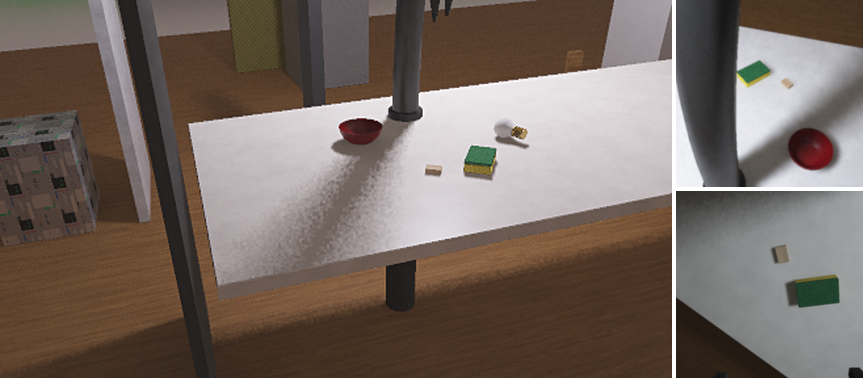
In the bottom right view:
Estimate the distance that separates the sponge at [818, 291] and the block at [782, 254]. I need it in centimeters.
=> 10.3 centimeters
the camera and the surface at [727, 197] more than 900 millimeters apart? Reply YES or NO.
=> NO
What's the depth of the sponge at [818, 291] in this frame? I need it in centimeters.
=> 38.9 centimeters
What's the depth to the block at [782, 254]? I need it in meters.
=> 0.383 meters
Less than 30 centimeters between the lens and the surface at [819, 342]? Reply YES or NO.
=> NO
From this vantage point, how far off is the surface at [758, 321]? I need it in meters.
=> 0.460 meters
